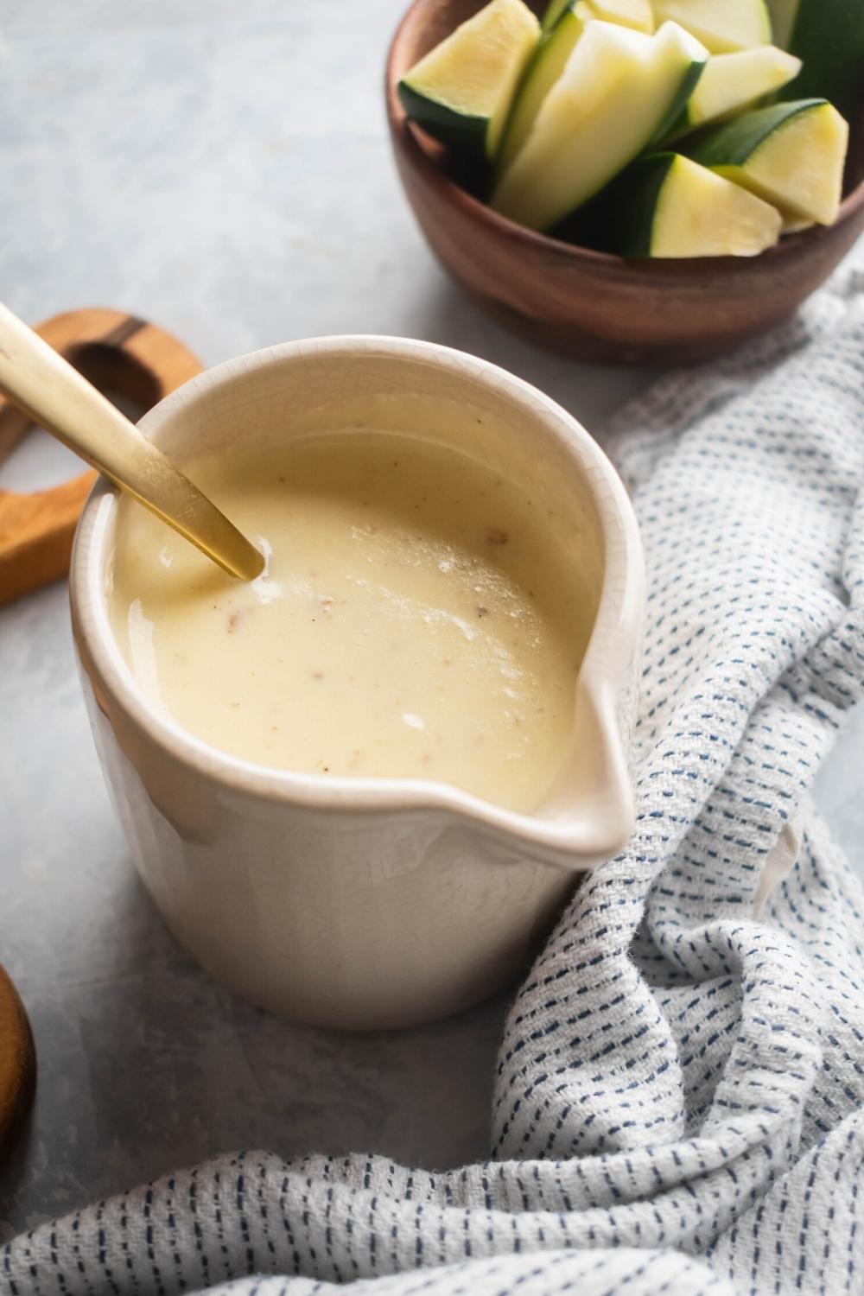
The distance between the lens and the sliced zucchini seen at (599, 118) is 16.9 in.
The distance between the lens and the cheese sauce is 14.4 in.
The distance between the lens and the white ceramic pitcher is 12.7 in.
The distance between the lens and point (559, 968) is 14.6 in.
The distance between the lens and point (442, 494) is 15.3 in.
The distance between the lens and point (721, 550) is 16.5 in.
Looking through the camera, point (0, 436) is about 18.1 in away.
